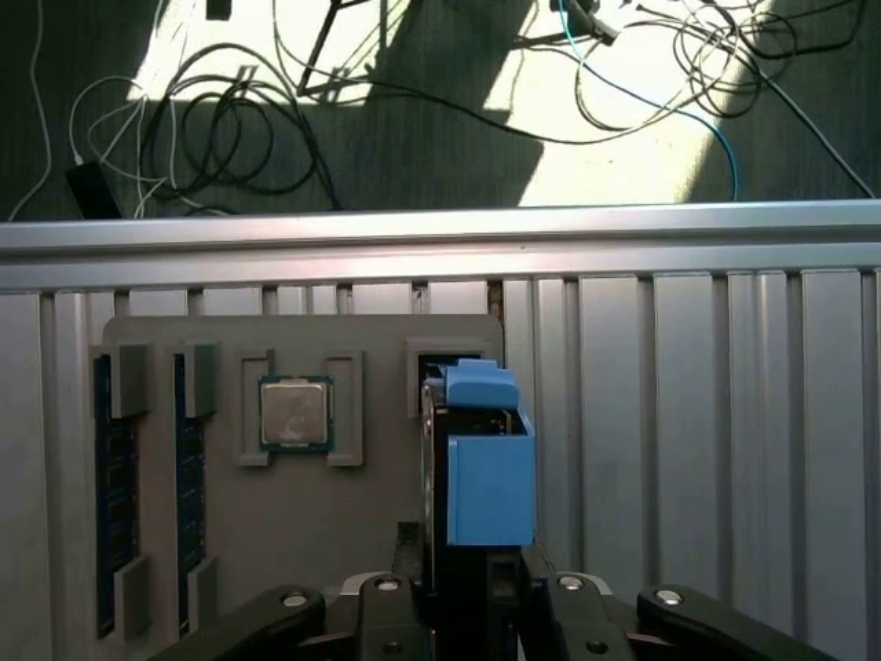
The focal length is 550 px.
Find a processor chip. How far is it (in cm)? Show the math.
Location: (295, 402)
Edges: (295, 378), (295, 450)
Span in pixels = 450 - 378 = 72 px
True span ≈ 3.6 cm
Distance = focal length * true span / span in pixels = 550 * 3.6 / 72 = 27.5 cm
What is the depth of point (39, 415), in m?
0.289
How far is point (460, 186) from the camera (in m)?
1.118
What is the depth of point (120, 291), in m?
0.291
